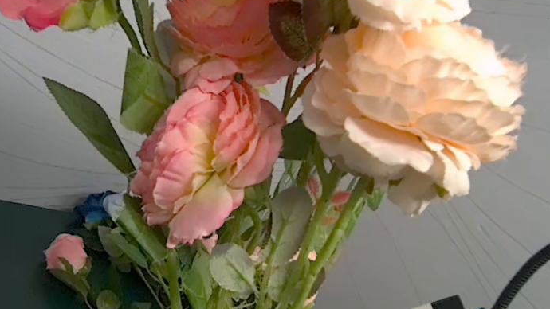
The gripper's maximum opening is 0.1 m. Is the cream flower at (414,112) too wide to go between the fingers? (Y/N)
=> N
If we moved the cream flower instead of the camera, which way sideways would it need to go to be horizontally centred in the photo?
=> left
